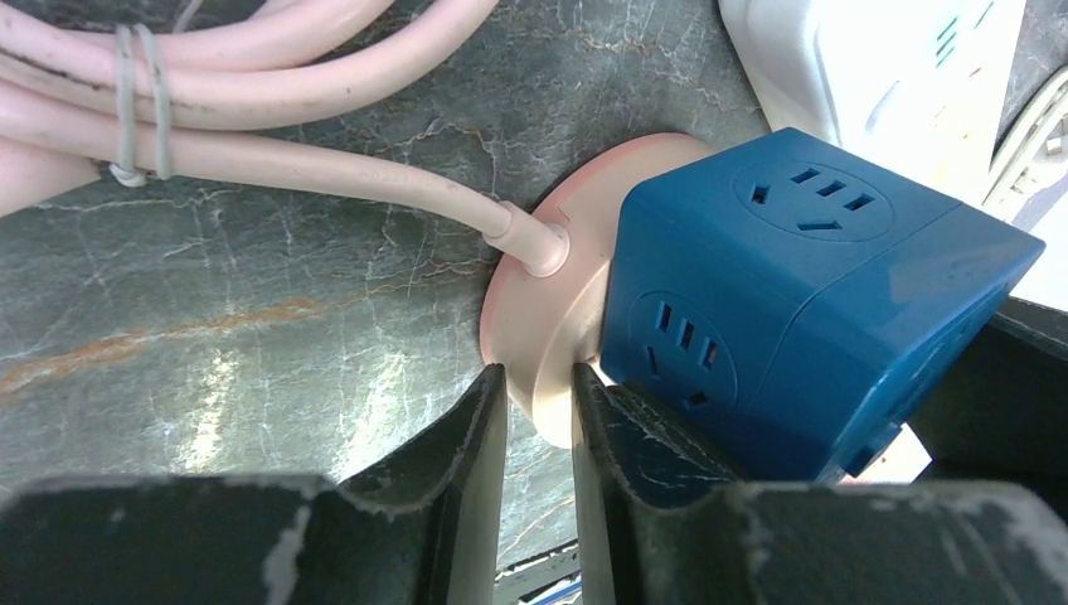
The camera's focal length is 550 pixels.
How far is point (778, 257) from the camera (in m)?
0.096
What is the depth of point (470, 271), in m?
0.144
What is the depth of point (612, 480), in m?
0.071
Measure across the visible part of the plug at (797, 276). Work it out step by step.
Actual size ~ 6.8 cm
Opposite edges: (695, 425), (874, 165)
Apparent size = sqrt((874 - 695)**2 + (425 - 165)**2) = 316 px
